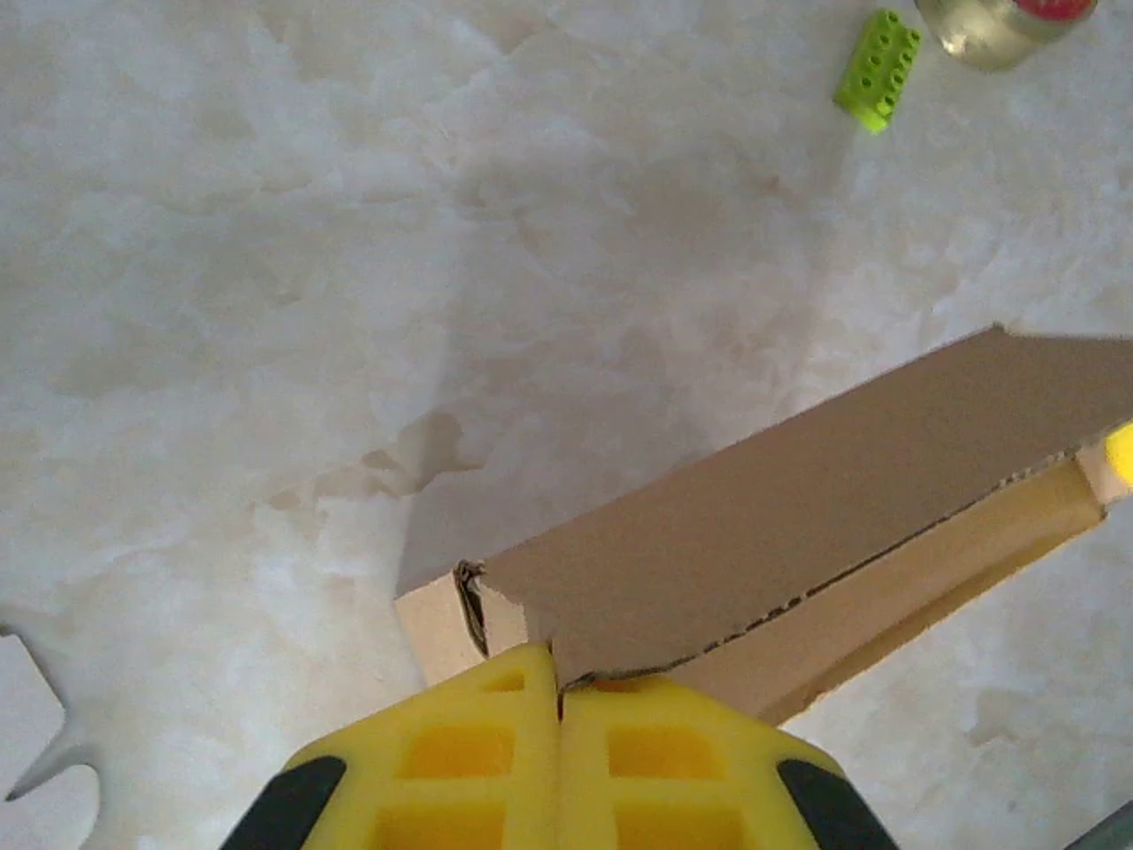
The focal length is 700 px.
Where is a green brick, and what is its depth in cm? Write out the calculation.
Position in the image: (880, 68)
Edge pixels: (851, 58), (905, 81)
Size in the image = sqrt((905 - 851)^2 + (81 - 58)^2) = 59 px
Physical size: about 3.2 cm
Depth = focal length * physical size / size in the image = 700 * 3.2 / 59 = 38.0 cm
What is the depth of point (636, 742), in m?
0.071
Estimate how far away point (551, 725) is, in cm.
7.0
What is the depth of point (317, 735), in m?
0.244
